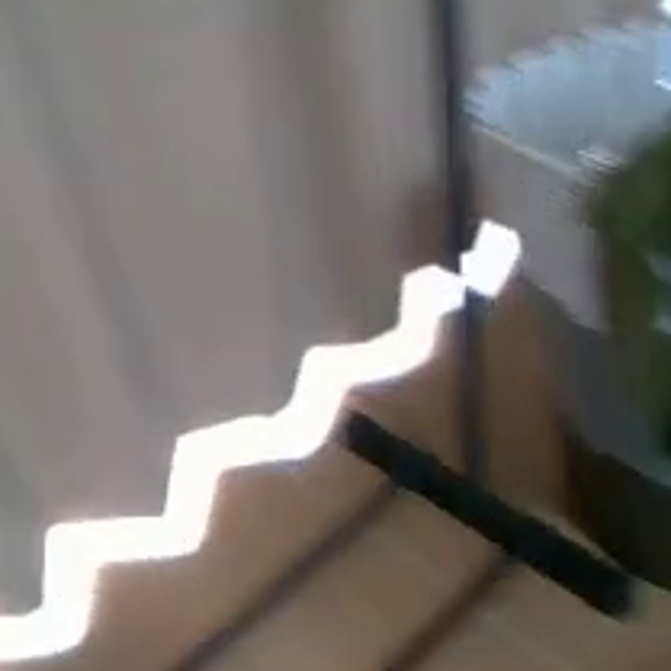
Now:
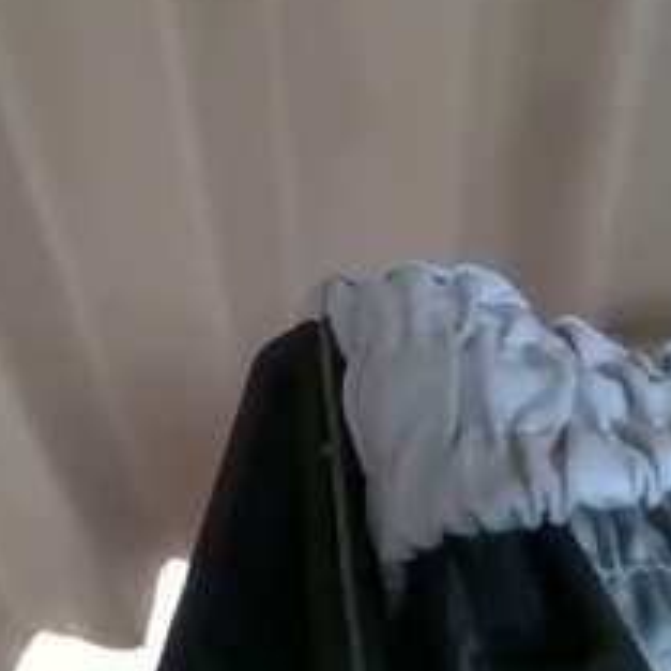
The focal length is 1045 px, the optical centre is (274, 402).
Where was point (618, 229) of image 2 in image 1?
[373, 57]
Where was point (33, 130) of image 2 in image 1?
out of view
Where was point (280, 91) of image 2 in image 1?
out of view
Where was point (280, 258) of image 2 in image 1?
[77, 102]
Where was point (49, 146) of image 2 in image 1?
out of view
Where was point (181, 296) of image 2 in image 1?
out of view
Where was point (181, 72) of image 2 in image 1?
out of view
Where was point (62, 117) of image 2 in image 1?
out of view
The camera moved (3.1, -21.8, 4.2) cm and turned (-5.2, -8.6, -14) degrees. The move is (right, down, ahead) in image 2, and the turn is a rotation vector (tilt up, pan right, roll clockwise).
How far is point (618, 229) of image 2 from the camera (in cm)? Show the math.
In image 1: (373, 57)
Lens distortion: small
Without the rotation = (373, 57) rotated by (5.2, 8.6, 14) degrees = (639, -7)
Parallax in y = -7 - 229 = -236 px
Pixels from centre = -7 - 402 = -409 px
Depth = (focal length * move down - pixels from centre * move ahead) / parallax = (1045 * (-21.8) - (-409) * 4.2) / (-236) = (-22781 - (-1717.8)) / (-236) = -21063.2 / (-236) = 89.3 cm
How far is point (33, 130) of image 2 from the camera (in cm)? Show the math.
In image 1: out of view, so can't triangulate
Depth ~ 60.4 cm
